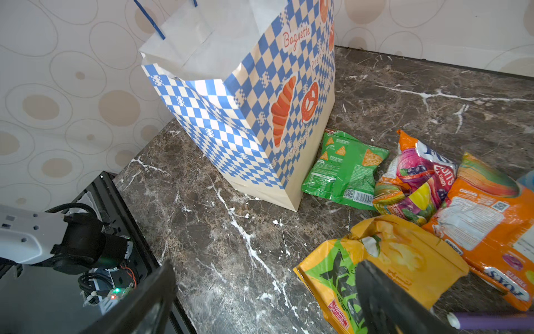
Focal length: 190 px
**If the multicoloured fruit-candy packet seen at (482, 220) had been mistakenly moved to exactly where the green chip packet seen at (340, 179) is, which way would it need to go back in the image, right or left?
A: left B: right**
B

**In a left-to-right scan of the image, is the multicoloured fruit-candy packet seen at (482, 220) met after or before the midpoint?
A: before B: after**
B

